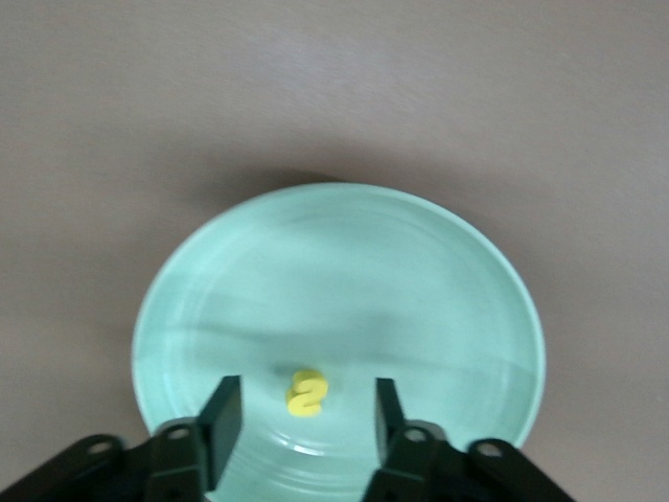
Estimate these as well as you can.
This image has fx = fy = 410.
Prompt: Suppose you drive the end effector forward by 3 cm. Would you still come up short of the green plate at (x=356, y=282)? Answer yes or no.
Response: Yes

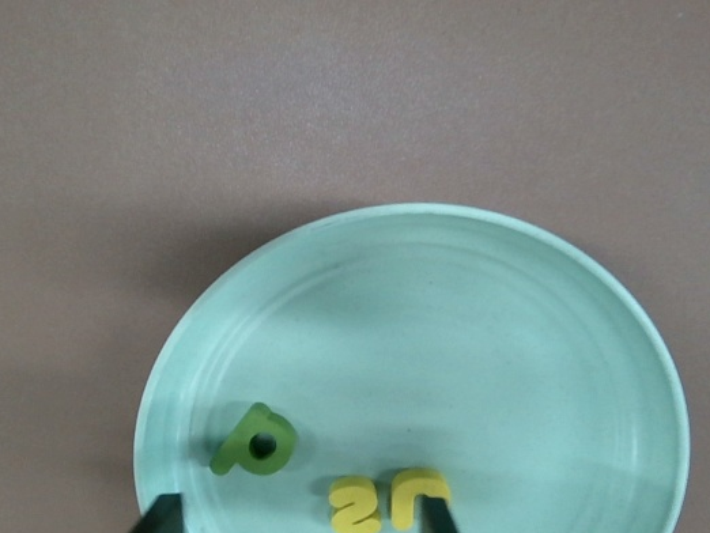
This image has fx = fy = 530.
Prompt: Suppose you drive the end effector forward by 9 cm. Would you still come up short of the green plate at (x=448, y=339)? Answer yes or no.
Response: No

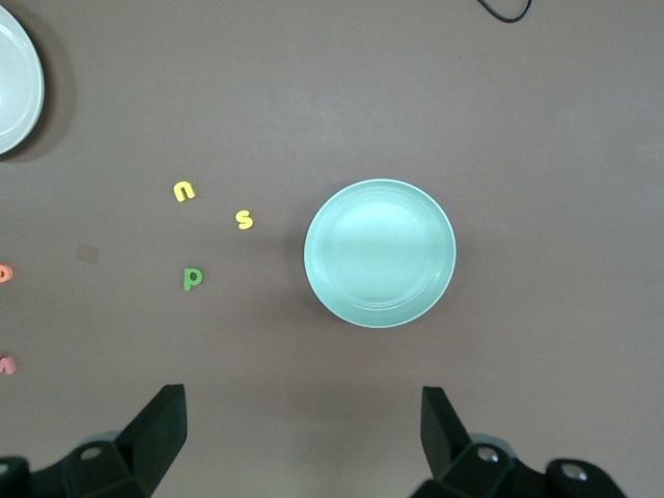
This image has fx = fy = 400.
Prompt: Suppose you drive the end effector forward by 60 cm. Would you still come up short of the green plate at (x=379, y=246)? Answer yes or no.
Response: No

